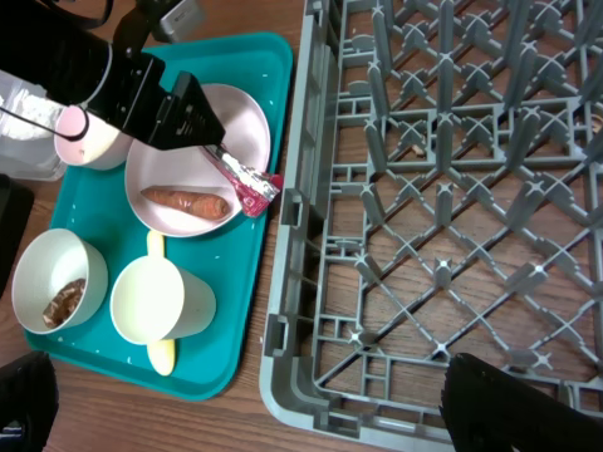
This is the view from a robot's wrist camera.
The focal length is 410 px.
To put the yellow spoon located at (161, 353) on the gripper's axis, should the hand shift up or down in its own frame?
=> Down
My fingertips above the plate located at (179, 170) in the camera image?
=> No
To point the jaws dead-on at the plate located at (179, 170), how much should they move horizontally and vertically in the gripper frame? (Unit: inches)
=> Left: 3.4 in and down: 2.8 in
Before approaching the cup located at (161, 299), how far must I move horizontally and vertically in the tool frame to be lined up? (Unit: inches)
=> Left: 3.1 in and down: 5.5 in
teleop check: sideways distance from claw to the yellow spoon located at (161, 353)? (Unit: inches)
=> Left: 3.6 in
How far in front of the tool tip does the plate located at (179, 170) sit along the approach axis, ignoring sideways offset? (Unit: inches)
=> About 15.5 in
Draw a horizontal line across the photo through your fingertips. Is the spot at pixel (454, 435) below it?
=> Yes
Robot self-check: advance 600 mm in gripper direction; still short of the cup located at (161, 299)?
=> No
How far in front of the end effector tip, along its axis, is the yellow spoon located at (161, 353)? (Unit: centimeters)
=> About 25.3 cm
